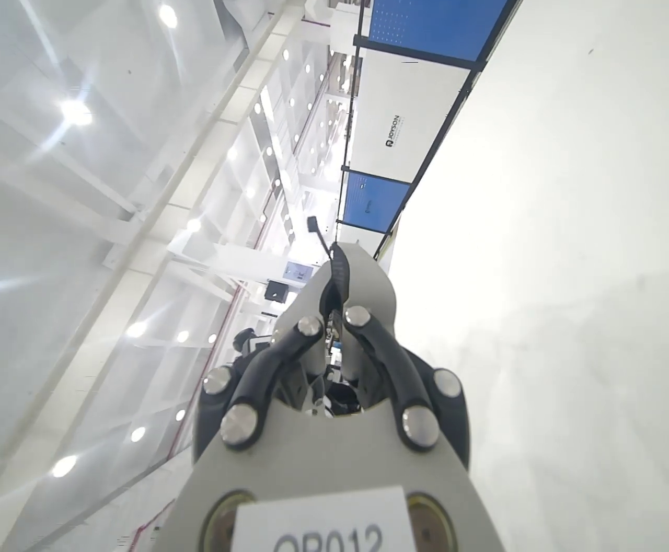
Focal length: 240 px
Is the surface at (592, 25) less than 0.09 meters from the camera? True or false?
False.
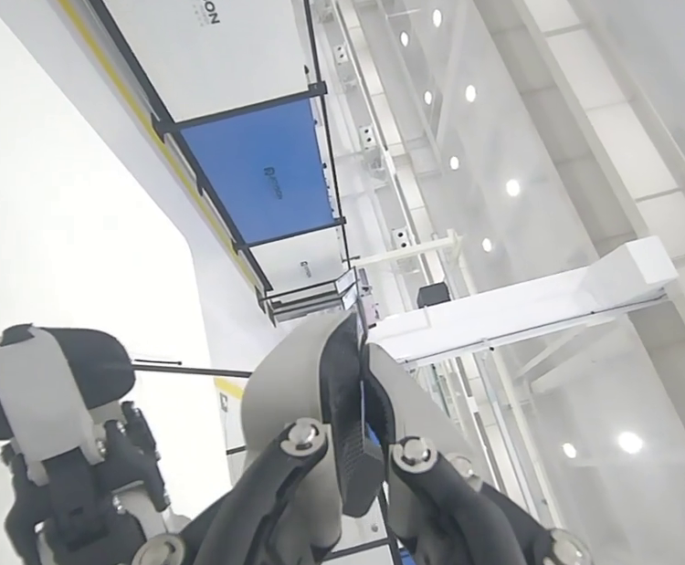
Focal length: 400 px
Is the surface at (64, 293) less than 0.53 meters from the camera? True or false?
True.
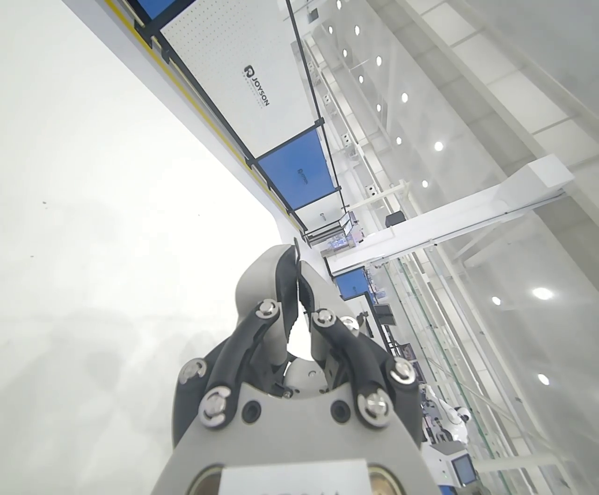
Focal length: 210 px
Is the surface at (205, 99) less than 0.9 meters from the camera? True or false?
False.
